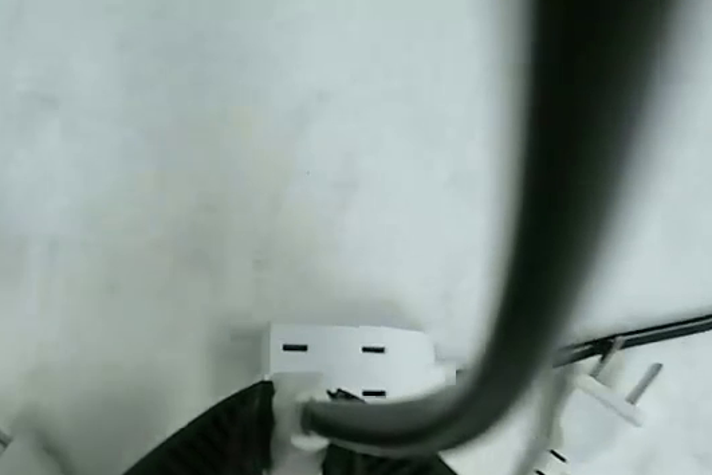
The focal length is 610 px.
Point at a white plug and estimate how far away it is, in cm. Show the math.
Position in the image: (598, 413)
Edges: (565, 398), (609, 447)
Apparent size = √((609 - 565)² + (447 - 398)²) = 66 px
Real size ≈ 2.0 cm
Depth = focal length · real size / apparent size = 610 · 2.0 / 66 = 18.5 cm
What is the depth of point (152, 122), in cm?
21.5
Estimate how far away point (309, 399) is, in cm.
12.1
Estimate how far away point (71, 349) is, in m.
0.195
